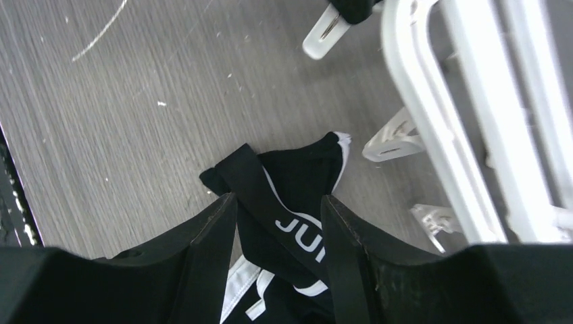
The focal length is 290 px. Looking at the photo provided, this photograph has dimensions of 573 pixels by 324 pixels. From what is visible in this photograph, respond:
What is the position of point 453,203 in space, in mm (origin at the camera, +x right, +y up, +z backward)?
(91, -20, -154)

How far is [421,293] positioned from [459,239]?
25.3 cm

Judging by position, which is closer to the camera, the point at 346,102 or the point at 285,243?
the point at 285,243

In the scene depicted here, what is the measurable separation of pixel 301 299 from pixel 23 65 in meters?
0.267

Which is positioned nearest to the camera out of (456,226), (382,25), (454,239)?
(382,25)

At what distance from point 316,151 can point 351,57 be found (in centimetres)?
9.1

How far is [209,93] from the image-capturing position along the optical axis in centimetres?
23.2

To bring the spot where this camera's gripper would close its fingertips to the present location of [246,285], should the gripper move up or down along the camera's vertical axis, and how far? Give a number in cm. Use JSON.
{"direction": "down", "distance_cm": 7.1}

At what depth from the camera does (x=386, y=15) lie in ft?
0.405

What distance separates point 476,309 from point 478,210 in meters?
0.140

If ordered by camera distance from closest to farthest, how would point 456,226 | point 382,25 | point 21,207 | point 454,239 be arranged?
point 382,25 → point 456,226 → point 21,207 → point 454,239

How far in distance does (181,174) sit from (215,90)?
72 millimetres

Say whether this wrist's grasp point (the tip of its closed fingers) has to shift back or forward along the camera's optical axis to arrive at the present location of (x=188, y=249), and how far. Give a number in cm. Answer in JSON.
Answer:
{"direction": "back", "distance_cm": 7.1}

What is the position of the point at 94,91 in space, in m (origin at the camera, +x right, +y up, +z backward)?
(-0.144, 0.057, -0.221)

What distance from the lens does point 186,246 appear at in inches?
3.18

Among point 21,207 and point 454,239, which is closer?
point 21,207

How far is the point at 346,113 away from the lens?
246 mm

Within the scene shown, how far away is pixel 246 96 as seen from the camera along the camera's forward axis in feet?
0.773

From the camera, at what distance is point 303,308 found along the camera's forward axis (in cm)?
21.0

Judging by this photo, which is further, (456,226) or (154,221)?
(154,221)

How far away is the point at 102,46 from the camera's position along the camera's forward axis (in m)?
0.222

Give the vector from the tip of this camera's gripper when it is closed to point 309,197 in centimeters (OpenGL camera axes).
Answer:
(2.3, -0.6, -7.1)

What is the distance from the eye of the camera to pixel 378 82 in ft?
0.820

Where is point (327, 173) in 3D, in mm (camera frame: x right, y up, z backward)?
(34, -6, -222)

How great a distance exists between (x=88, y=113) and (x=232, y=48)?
4.76 inches

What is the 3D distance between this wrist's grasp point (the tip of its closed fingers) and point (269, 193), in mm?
65

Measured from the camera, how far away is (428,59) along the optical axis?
4.91 inches
